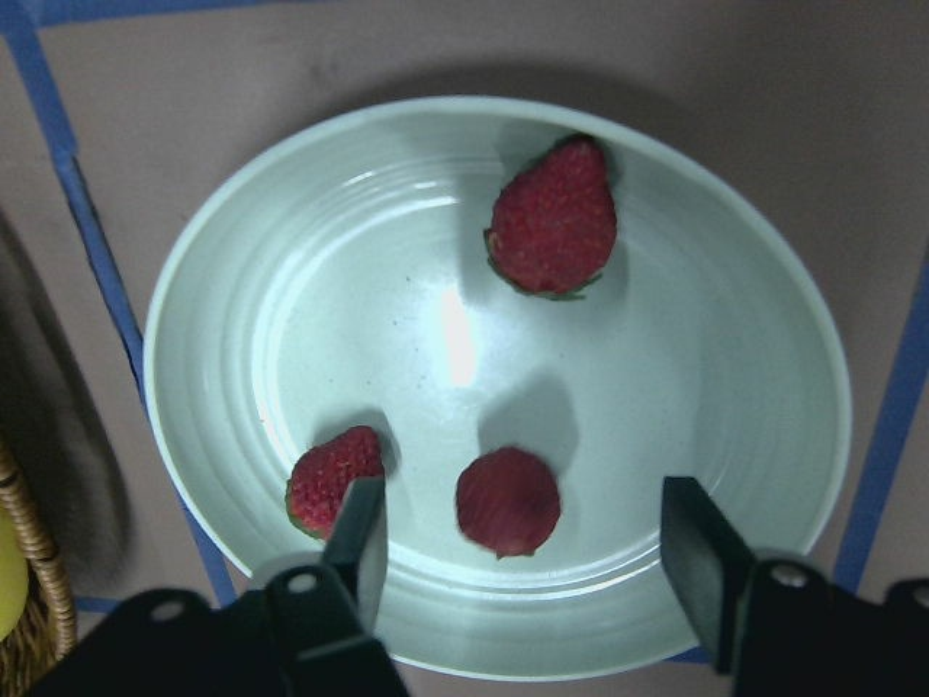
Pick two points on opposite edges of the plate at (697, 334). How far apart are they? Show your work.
True span ≈ 15.2 cm
Edges: (197, 212), (787, 549)
Span in pixels = √((787 - 197)² + (549 - 212)²) = 679 px
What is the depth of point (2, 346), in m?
0.23
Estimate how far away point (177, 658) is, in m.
0.09
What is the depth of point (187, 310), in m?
0.19
